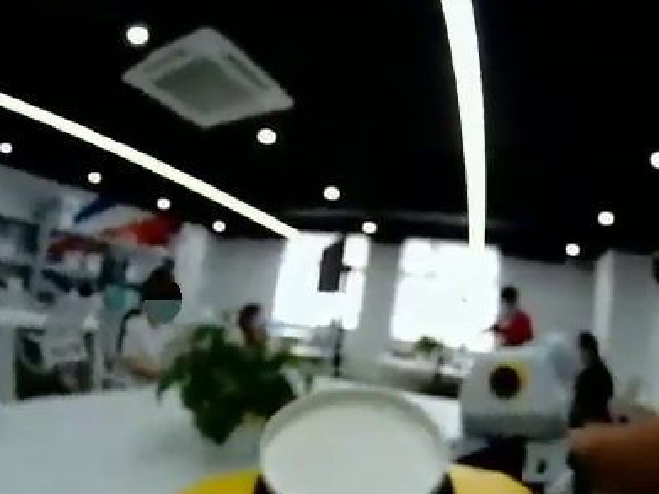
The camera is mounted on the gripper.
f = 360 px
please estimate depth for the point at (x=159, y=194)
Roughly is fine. Approximately 230 inches
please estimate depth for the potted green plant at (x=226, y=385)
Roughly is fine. Approximately 26 inches
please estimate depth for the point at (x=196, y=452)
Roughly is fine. Approximately 28 inches
